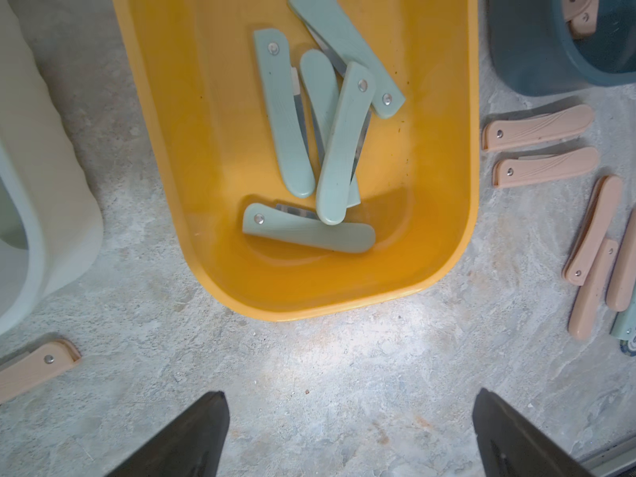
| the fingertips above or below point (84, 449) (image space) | above |
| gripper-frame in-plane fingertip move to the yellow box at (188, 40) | 10 centimeters to the left / 12 centimeters up |
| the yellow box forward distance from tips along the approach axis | 13 centimeters |
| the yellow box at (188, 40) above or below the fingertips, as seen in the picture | above |
